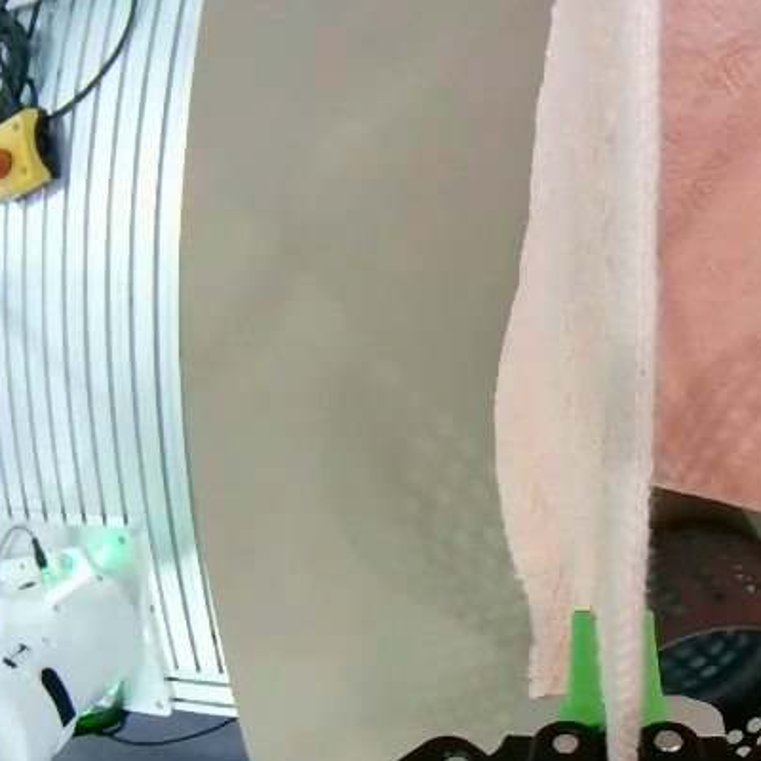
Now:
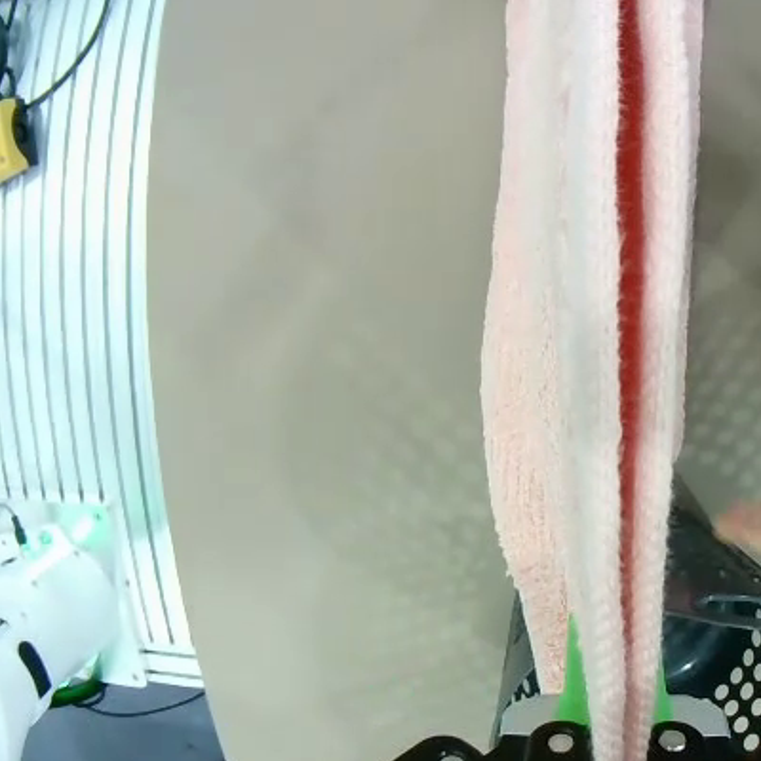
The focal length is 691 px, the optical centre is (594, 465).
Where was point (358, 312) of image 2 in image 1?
[405, 327]
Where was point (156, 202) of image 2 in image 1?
[192, 213]
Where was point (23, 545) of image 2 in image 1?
[44, 568]
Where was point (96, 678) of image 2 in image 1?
[118, 706]
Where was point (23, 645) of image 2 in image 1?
[46, 672]
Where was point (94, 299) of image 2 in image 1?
[119, 316]
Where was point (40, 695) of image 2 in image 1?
[64, 723]
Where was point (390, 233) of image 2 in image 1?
[438, 246]
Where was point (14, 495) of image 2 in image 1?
[33, 517]
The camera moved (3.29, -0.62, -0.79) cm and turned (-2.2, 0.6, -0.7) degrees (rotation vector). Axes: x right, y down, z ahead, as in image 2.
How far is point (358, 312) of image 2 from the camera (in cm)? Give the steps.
In image 1: (405, 327)
Lens distortion: too large to triangulate
Depth by eye ≈ 46.6 cm
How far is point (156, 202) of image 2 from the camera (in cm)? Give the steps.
In image 1: (192, 213)
Lens distortion: too large to triangulate
Depth by eye ≈ 41.5 cm
